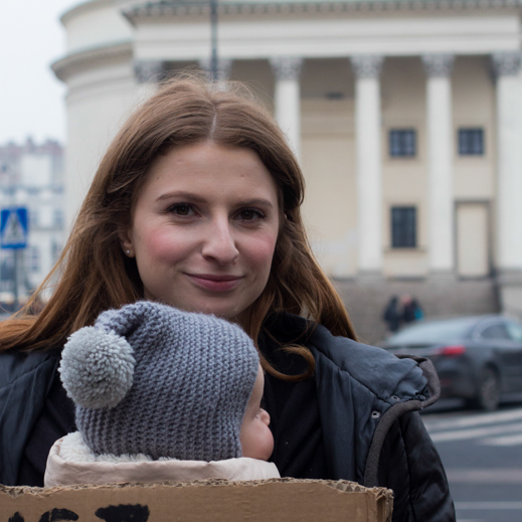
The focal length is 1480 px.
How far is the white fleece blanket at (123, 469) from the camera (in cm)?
208.8
